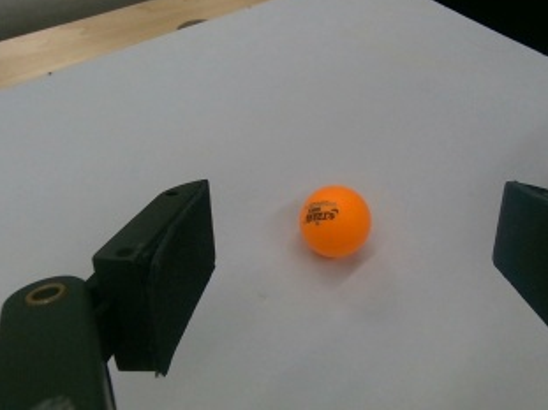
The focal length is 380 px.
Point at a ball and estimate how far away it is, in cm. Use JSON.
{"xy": [335, 220], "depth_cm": 19.8}
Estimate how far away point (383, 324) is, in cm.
20.4
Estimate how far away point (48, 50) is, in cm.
35.0
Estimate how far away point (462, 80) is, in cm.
35.9
